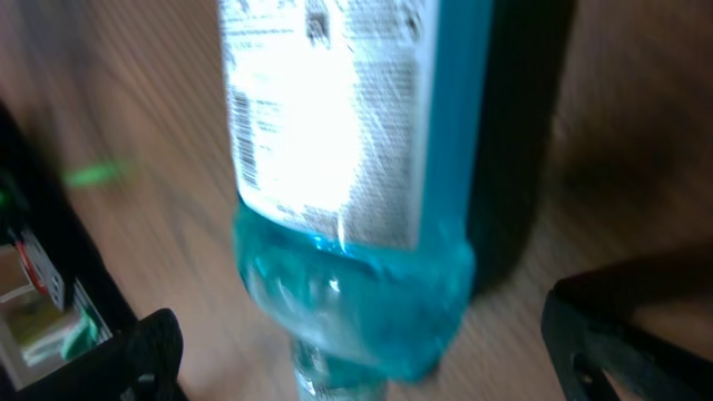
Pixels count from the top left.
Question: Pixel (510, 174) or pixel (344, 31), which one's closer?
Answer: It looks like pixel (344, 31) is nearer.

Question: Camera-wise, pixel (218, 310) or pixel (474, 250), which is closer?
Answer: Pixel (474, 250), I think.

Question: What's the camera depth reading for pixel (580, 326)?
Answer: Estimated at 7.6 centimeters.

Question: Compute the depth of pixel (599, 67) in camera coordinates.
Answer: Its depth is about 7.3 centimeters.

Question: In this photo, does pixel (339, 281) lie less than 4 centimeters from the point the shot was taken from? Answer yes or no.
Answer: No.

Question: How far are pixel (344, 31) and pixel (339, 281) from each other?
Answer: The distance is about 5.3 centimeters.

